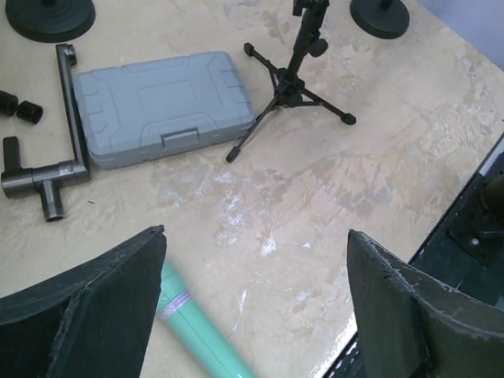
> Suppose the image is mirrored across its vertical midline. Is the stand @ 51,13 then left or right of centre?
right
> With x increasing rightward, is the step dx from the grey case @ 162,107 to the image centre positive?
yes
